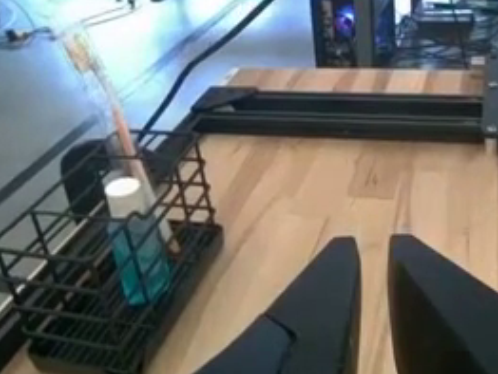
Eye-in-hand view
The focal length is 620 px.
lens-to-blue bottle at (137, 247) distance (centimeters) = 38.9
the blue bottle at (137, 247) span (centimeters) = 8.7
the blue bottle at (137, 247) physical width (centimeters) = 3.1
